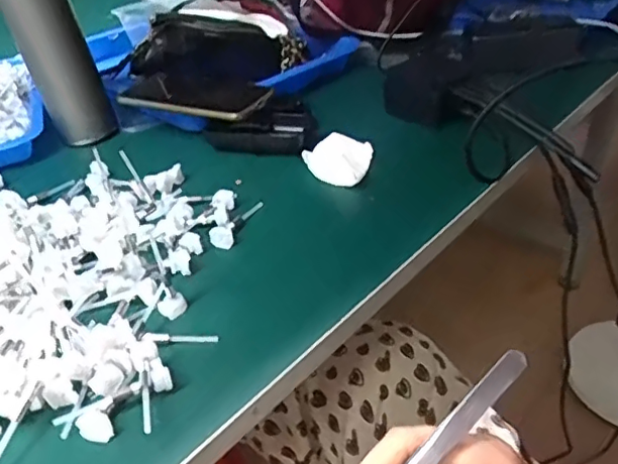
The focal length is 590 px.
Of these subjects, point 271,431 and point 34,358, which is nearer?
point 34,358

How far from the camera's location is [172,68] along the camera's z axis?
71.9cm

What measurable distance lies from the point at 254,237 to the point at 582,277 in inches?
40.62

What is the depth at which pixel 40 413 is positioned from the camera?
35.0 cm

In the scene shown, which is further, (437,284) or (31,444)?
(437,284)

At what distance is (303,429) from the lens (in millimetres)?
599

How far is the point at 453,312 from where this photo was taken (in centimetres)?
157.3

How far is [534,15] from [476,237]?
76.6cm

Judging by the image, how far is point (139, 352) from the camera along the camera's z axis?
1.202 feet

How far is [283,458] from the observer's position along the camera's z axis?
0.602 m

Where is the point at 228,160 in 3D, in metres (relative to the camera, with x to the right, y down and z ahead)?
(-0.080, -0.071, 0.587)

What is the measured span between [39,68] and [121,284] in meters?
0.308

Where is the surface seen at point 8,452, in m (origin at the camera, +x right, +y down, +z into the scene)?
(-0.166, 0.122, 0.325)

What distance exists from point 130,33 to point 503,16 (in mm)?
528

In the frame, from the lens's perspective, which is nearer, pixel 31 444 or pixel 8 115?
pixel 31 444

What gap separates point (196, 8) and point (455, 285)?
3.394 ft

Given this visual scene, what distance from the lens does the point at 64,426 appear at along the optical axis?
1.103ft

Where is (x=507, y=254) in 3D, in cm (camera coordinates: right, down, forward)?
(47.1, 5.4, 140.0)

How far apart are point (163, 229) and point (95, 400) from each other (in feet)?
0.519

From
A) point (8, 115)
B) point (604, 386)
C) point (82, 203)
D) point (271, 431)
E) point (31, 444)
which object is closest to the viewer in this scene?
point (31, 444)

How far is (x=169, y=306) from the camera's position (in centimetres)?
41.5

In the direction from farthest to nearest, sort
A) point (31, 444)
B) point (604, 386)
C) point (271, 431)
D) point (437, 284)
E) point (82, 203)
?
1. point (437, 284)
2. point (604, 386)
3. point (271, 431)
4. point (82, 203)
5. point (31, 444)

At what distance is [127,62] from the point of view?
0.764m
